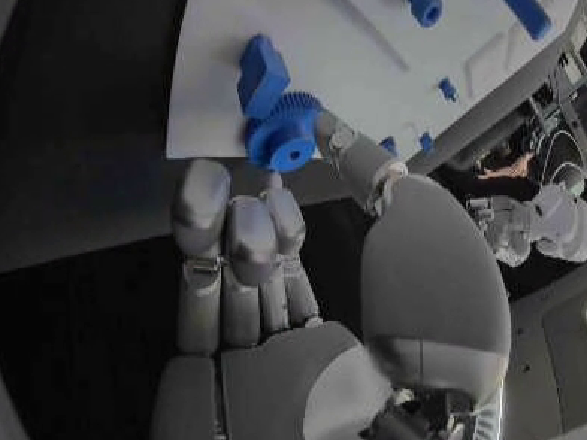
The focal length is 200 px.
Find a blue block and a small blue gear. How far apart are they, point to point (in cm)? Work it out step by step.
Blue block: pixel (265, 75), depth ≈ 6.7 cm
Small blue gear: pixel (284, 140), depth ≈ 11.9 cm
Difference across the image ≈ 0.7 cm
Depth difference = 11.9 − 6.7 = 5.2 cm
Total distance = √(difference across the image² + depth difference²) = √(0.7² + 5.2²) = 5.2 cm
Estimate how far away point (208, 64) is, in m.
0.076
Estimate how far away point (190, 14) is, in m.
0.053
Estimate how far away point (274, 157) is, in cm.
12.5
